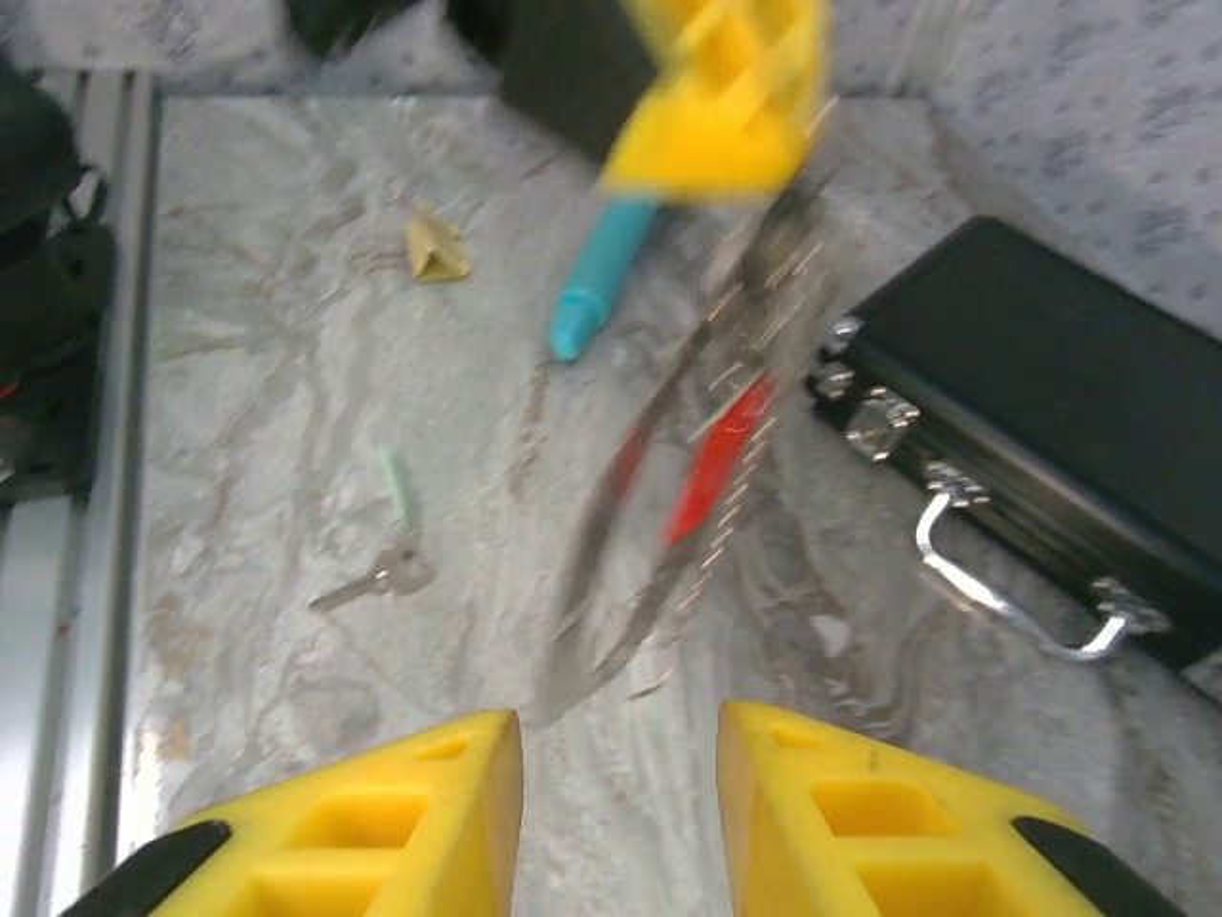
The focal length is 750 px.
To get to the green key at pixel (407, 575), does the small yellow scrap at pixel (434, 247) need to travel up or down in the frame? Answer in JSON. Answer: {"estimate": "down"}
Is the small yellow scrap at pixel (434, 247) slimmer than 2.4 centimetres? Answer in JSON. Answer: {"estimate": false}
